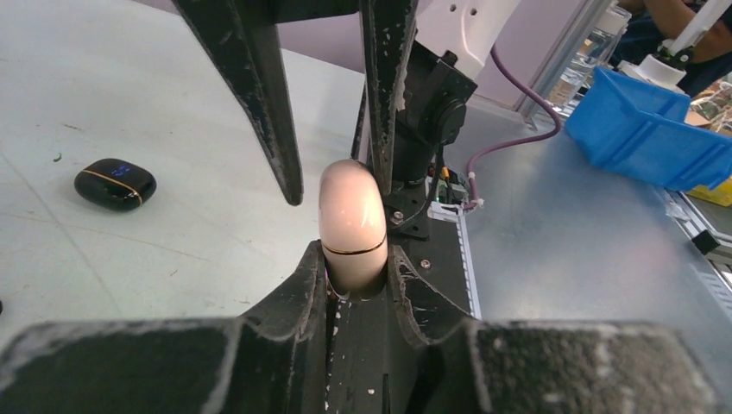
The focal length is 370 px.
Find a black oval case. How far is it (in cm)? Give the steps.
Location: (113, 183)
Edges: (107, 207), (123, 161)
Apparent size = sqrt((123 - 107)**2 + (207 - 161)**2) = 49 px
Physical size ~ 4.1 cm
Depth = focal length * physical size / apparent size = 370 * 4.1 / 49 = 31.0 cm
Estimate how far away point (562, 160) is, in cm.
60.6
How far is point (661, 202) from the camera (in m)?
0.608
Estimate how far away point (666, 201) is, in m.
0.614
